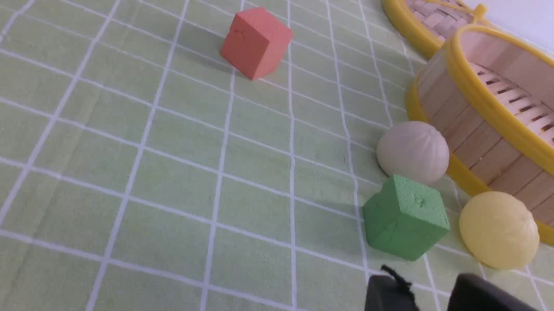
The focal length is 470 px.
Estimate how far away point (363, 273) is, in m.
0.27
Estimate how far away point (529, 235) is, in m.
0.30
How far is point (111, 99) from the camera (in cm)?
27.6
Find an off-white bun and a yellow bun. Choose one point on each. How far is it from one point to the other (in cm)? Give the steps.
Off-white bun: pixel (412, 151), depth ≈ 33.0 cm
Yellow bun: pixel (499, 229), depth ≈ 30.4 cm
Offset across the image ≈ 7.0 cm
Depth offset = 33.0 − 30.4 = 2.6 cm
Total distance = √(offset across the image² + depth offset²) = √(7.0² + 2.6²) = 7.5 cm
